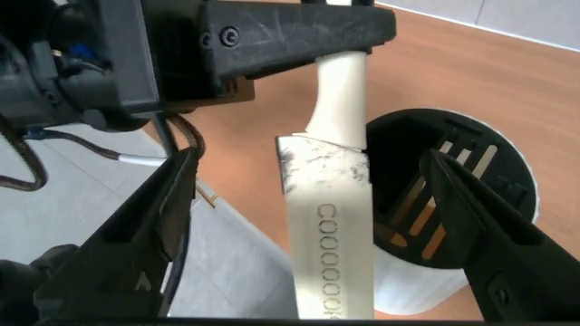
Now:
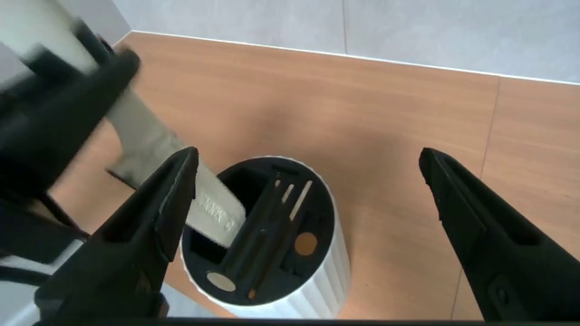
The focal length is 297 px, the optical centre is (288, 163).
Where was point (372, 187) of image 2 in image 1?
hidden
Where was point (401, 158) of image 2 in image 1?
[533, 149]
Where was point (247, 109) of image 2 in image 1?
hidden
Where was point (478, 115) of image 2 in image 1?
out of view
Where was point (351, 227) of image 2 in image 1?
hidden
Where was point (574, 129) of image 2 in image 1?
out of view
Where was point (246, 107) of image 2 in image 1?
hidden
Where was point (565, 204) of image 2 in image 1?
out of view
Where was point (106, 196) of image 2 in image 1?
[198, 128]
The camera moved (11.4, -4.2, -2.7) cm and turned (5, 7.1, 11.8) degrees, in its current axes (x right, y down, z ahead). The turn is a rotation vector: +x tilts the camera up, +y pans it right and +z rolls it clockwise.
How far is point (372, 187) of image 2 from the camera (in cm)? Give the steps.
Match in image 1: hidden, so can't triangulate
Depth ≈ 50.9 cm
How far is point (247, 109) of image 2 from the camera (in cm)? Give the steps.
Match in image 1: hidden, so can't triangulate
Depth ≈ 71.1 cm
